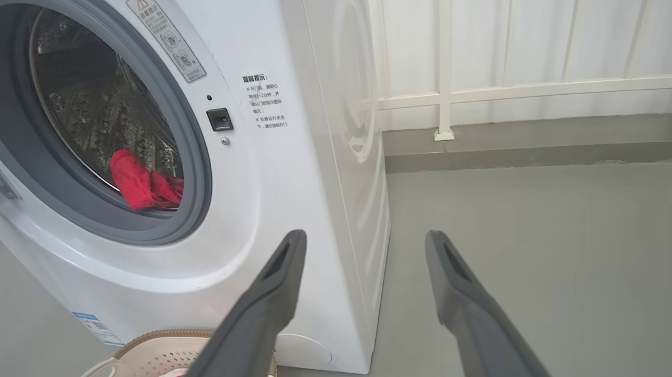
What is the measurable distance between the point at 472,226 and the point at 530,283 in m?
0.22

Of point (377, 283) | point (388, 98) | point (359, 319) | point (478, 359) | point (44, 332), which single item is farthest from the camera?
point (388, 98)

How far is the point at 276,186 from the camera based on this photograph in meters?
0.30

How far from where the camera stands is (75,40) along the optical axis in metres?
0.54

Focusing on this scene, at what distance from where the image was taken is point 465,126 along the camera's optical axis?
1.19 meters

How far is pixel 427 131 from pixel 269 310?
121.9cm

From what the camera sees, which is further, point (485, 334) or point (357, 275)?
point (357, 275)

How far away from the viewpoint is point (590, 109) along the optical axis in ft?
3.39

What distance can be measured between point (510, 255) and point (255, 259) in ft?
1.90

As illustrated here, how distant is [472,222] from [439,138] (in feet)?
1.43

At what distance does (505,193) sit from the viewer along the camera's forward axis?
86.8cm

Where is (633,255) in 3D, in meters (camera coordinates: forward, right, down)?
(0.570, 0.636, 0.141)

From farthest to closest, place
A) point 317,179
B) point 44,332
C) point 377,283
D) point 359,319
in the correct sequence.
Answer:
point 44,332 → point 377,283 → point 359,319 → point 317,179

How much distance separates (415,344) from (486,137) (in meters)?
0.83

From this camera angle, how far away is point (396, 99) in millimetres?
1095

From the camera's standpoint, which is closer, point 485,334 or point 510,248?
point 485,334

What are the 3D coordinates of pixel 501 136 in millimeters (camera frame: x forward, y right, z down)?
(1054, 594, -187)

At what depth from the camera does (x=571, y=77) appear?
966 mm

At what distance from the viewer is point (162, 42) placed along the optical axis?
27.6 cm

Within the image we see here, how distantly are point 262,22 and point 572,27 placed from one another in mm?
1078

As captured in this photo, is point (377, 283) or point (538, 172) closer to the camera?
point (377, 283)

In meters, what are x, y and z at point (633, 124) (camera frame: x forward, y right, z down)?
(0.929, 0.998, -0.221)

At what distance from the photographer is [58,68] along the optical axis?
0.49m
